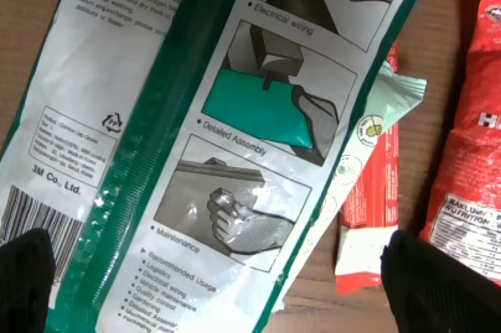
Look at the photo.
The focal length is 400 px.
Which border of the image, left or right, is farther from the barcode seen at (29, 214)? Right
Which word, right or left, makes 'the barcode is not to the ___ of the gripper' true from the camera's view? Right
